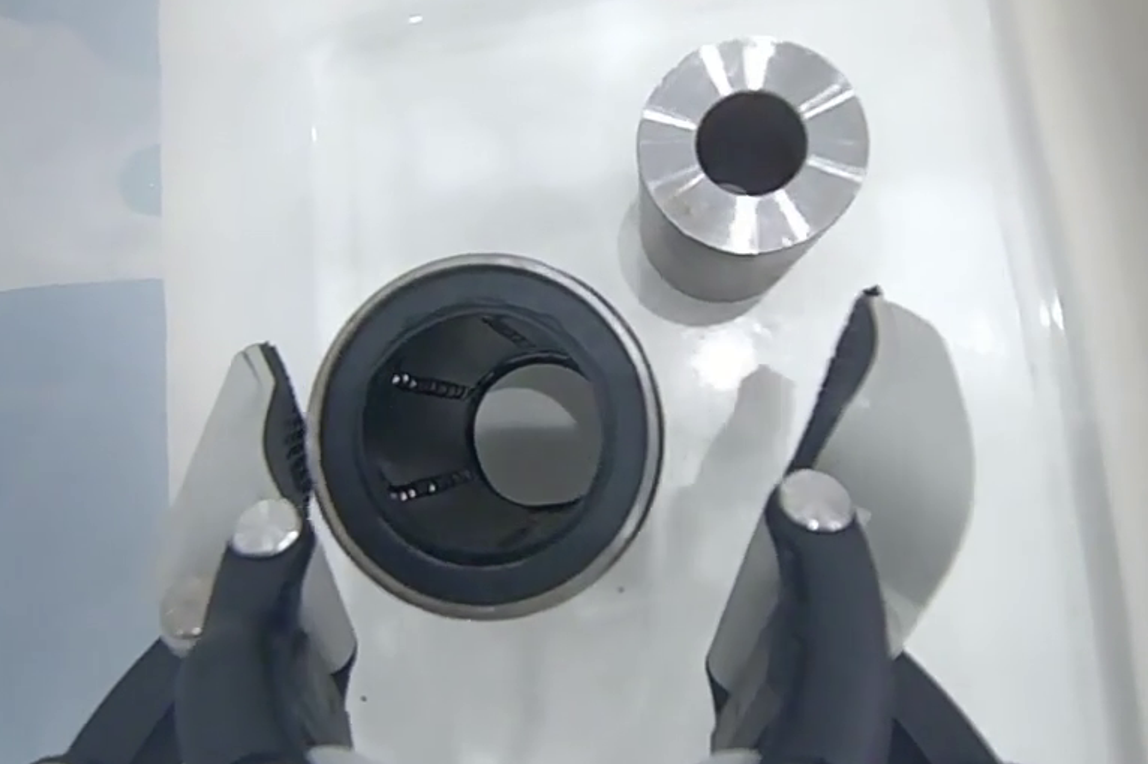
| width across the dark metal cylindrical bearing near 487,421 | 50mm. |
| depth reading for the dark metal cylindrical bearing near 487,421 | 165mm. |
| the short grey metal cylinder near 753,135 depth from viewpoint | 122mm. |
